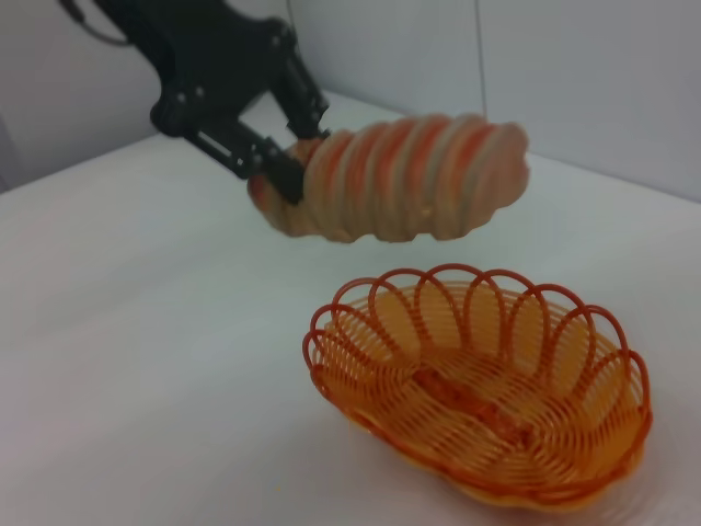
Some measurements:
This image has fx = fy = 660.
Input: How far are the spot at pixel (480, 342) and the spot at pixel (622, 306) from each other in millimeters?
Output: 103
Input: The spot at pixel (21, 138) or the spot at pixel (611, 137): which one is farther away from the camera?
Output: spot at pixel (21, 138)
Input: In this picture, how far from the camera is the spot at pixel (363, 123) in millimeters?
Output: 800
